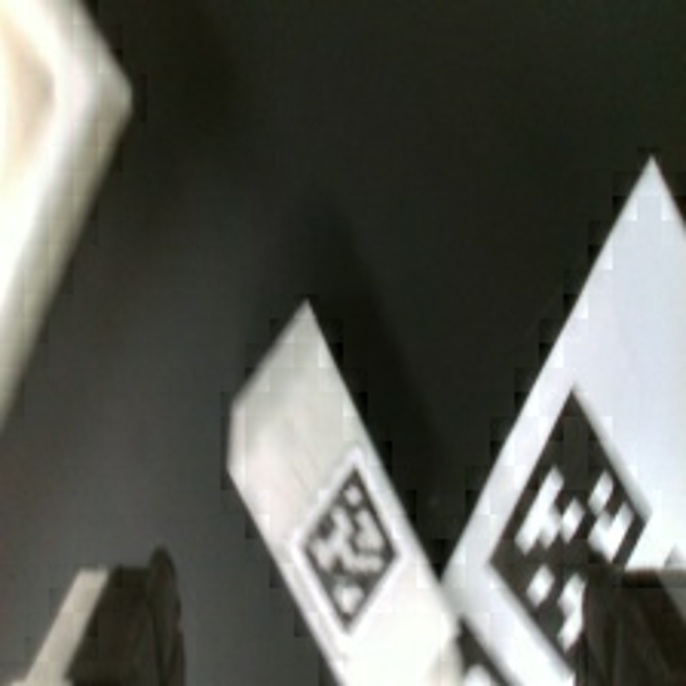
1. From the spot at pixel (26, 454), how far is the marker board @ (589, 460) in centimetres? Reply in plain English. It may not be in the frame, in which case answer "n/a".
That's roughly 18 cm.
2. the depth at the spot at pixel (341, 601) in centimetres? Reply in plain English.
That's 13 cm.
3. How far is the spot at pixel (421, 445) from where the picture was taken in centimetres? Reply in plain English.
The camera is 16 cm from the spot at pixel (421, 445).
